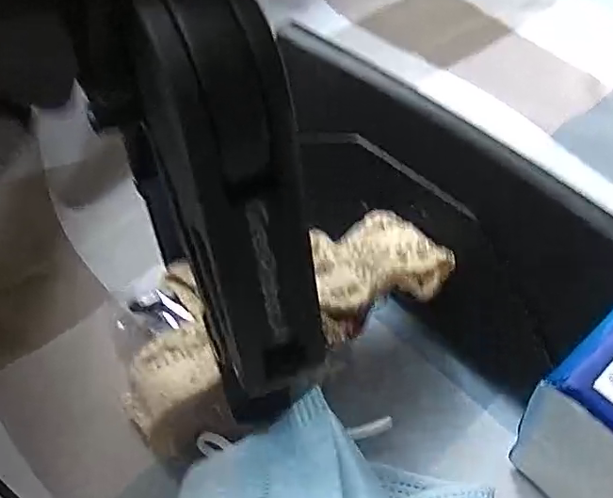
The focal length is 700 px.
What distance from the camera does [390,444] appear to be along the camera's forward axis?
0.713 feet

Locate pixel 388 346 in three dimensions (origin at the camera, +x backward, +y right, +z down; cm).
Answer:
(-24.0, 2.8, 3.4)

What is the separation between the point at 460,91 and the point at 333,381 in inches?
6.38

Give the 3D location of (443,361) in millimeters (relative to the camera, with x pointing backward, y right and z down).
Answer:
(-235, 47, 38)

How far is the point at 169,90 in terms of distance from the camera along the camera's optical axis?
0.110m

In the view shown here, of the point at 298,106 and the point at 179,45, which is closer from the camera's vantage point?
the point at 179,45

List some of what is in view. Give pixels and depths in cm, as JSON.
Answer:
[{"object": "tray", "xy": [518, 232], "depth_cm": 21.6}, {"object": "bow", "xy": [386, 265], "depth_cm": 21.6}]

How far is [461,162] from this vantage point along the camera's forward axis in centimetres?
22.6

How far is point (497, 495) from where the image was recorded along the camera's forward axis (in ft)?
0.671

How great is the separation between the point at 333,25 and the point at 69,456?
0.813ft

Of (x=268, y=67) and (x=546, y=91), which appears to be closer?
(x=268, y=67)

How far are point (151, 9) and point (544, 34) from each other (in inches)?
11.75

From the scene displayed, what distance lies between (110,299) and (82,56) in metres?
0.141

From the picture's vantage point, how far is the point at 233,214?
122 mm

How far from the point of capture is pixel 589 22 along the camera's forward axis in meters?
0.363

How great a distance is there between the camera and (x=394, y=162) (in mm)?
239

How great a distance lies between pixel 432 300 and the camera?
0.240 metres

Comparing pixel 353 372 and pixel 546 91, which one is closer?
pixel 353 372
